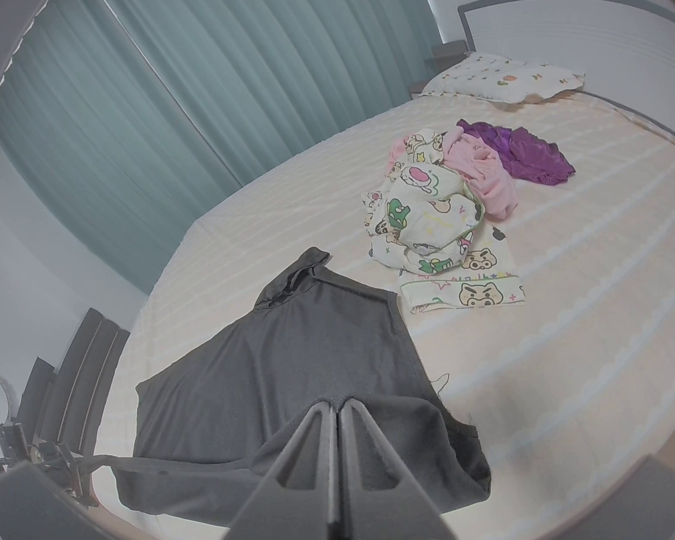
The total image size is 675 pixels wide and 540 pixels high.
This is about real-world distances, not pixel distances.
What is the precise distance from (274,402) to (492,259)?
0.345m

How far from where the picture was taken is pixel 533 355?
174mm

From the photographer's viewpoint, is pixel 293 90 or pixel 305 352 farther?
pixel 293 90

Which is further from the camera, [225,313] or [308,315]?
[225,313]

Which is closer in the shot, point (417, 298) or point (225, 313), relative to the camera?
point (417, 298)

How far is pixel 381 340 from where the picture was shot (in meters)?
0.259

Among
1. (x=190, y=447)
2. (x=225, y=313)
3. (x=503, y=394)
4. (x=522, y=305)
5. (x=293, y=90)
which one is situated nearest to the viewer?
(x=503, y=394)

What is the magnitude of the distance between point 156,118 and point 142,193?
596 mm

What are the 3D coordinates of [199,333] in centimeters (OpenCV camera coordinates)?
(-30.8, 13.9, 43.7)

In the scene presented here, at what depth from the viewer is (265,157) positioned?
55.40 inches

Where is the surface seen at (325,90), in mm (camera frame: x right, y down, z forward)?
(-66, -1131, 1200)

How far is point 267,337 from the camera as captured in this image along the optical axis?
0.334m

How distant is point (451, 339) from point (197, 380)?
41.4cm

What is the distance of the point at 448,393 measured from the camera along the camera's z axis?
191 millimetres

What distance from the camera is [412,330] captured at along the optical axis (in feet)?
0.834

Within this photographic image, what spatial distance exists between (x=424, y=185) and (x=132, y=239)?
2.345 meters

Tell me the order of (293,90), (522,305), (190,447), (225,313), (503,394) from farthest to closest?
1. (293,90)
2. (225,313)
3. (190,447)
4. (522,305)
5. (503,394)

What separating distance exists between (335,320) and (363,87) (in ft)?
5.104

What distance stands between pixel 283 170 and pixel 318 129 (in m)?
0.574

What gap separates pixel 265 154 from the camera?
1.399 metres

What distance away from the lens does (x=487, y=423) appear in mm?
155

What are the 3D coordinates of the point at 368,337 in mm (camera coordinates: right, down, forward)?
(39, 83, 268)

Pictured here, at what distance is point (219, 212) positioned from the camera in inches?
42.34
